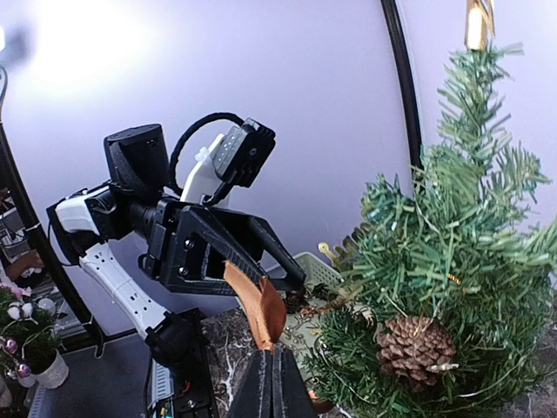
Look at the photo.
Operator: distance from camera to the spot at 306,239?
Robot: That's 78.3 cm.
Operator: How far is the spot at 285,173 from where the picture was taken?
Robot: About 71.0 cm.
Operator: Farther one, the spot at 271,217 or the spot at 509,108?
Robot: Probably the spot at 271,217.
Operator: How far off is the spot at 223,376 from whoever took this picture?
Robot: The spot at 223,376 sits about 51.6 cm away.
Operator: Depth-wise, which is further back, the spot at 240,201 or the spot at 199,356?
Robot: Looks like the spot at 240,201.
